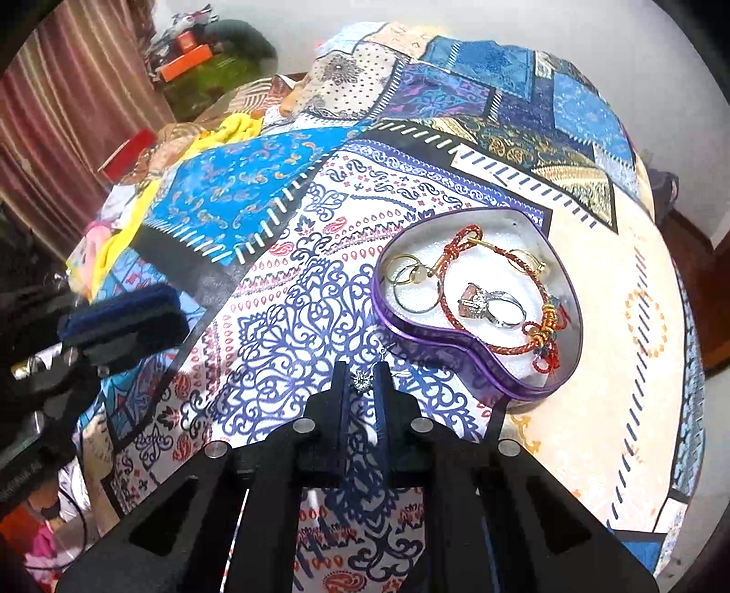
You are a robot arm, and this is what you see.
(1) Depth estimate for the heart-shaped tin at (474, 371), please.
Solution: about 10.7 centimeters
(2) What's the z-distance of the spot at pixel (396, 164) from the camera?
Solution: about 19.4 centimeters
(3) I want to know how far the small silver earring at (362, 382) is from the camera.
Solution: about 12.7 centimeters
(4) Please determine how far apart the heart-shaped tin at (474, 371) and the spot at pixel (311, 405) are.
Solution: about 6.6 centimeters
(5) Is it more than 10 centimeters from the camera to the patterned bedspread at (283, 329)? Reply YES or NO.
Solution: YES
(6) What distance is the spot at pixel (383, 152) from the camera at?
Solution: about 19.4 centimeters
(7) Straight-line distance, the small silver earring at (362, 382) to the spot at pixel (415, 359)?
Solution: about 2.7 centimeters
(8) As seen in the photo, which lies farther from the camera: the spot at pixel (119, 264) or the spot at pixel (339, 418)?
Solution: the spot at pixel (119, 264)
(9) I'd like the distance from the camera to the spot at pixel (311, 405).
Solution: about 9.2 centimeters
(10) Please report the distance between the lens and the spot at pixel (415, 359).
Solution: about 12.7 centimeters
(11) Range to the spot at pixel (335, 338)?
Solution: about 13.6 centimeters
